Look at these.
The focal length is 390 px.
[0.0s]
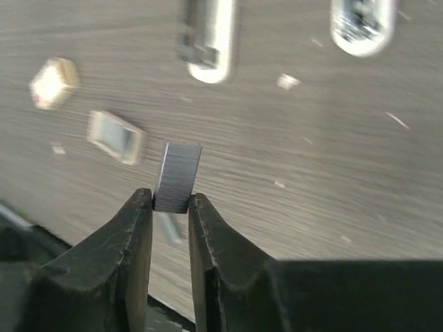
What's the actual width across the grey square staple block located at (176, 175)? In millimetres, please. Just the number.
13

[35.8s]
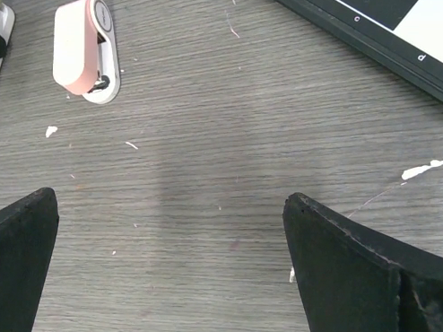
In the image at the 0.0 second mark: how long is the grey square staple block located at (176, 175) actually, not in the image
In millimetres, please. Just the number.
28

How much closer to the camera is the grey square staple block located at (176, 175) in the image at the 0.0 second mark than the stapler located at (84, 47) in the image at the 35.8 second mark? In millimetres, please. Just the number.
81

